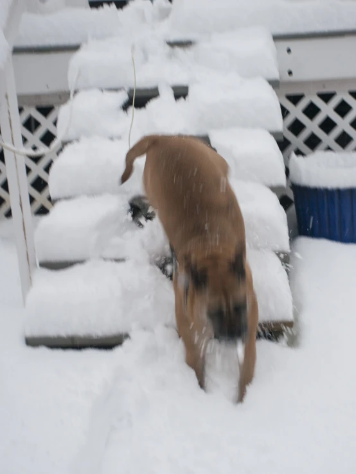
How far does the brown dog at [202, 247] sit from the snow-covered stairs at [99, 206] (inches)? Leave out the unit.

27.6

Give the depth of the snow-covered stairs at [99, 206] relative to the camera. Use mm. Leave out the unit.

2762

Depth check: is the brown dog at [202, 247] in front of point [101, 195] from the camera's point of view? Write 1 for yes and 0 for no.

1

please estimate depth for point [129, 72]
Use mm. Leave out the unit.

3245

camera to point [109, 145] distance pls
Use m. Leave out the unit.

2.952

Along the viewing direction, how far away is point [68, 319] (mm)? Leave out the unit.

2475

